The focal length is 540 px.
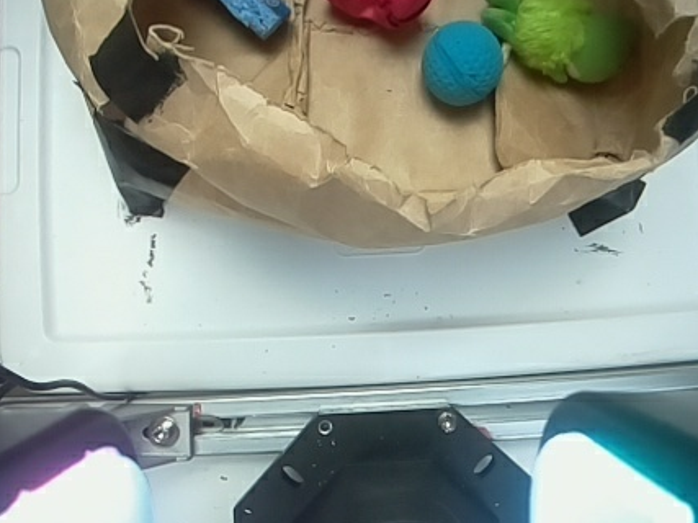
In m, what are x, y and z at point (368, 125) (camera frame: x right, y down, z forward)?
(0.011, -0.073, 0.289)

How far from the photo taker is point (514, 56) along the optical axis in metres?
0.286

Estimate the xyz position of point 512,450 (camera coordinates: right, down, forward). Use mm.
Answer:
(85, 98, 283)

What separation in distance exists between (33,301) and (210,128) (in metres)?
0.179

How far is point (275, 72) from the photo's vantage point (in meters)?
0.284

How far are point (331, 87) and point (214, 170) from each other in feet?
0.424

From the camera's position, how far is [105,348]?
28.1cm

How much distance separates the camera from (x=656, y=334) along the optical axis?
0.943ft

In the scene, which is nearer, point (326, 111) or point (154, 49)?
point (154, 49)

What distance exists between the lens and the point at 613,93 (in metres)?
0.282

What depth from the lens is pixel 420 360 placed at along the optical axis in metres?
0.284

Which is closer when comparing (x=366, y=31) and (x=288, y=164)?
(x=288, y=164)

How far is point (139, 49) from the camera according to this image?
0.521 feet

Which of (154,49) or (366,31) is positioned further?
(366,31)

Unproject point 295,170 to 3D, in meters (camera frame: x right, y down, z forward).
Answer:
(-0.016, -0.028, 0.164)

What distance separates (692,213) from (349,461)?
0.741 feet

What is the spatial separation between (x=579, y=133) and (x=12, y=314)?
12.70 inches

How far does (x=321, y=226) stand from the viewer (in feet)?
0.602

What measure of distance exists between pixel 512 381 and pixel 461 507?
0.260 ft

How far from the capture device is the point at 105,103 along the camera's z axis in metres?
0.174
